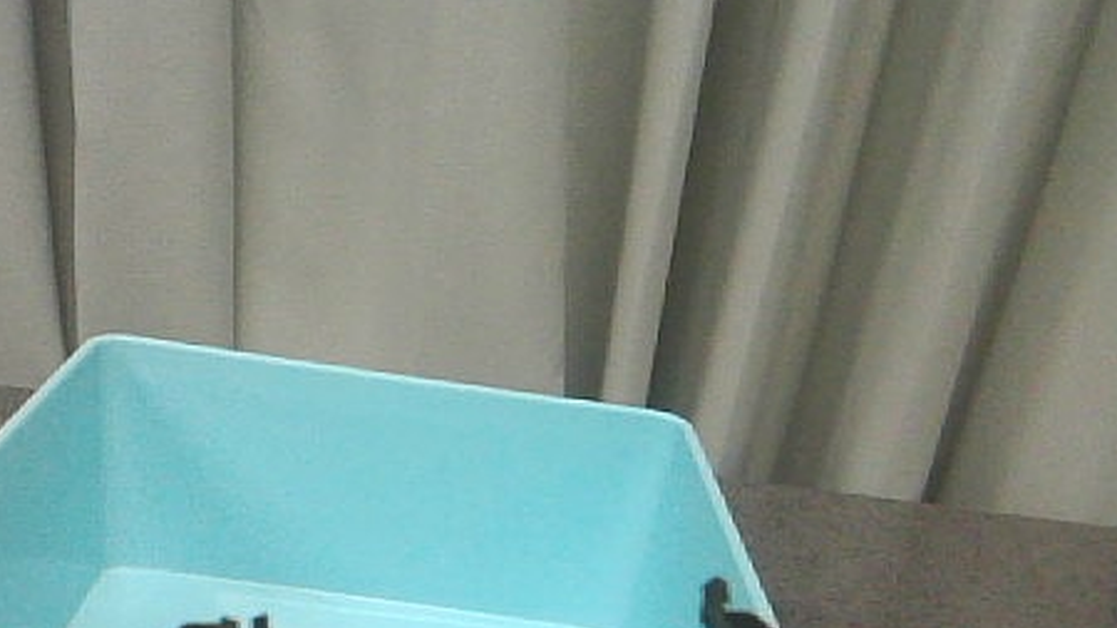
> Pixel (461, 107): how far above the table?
It's 18.8 centimetres up.
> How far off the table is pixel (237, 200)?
Its height is 12.1 centimetres.
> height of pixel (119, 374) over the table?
Its height is 9.1 centimetres.
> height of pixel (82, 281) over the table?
Its height is 7.0 centimetres.
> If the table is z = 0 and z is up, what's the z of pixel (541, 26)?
It's 23.2 centimetres up.
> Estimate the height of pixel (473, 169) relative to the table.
Its height is 15.8 centimetres.
